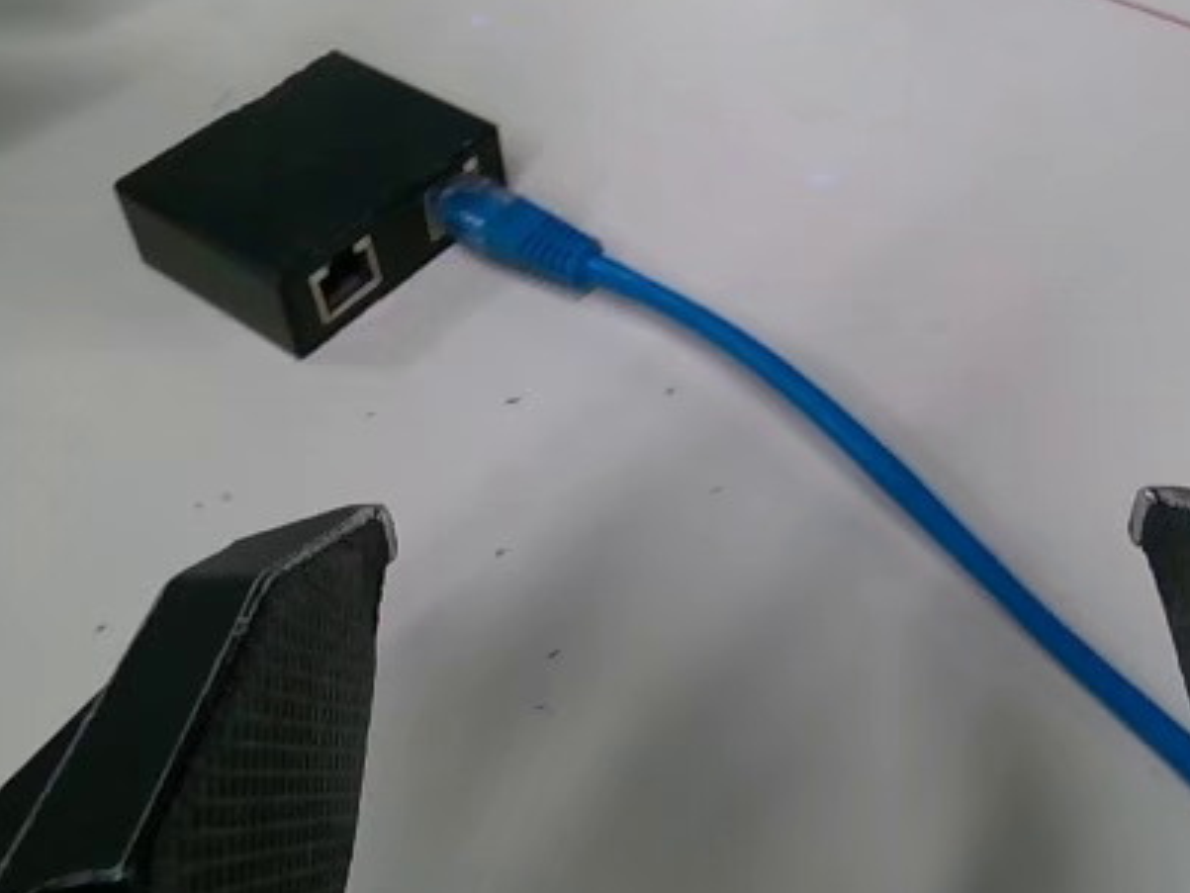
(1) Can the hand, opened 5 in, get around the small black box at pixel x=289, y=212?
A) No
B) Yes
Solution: B
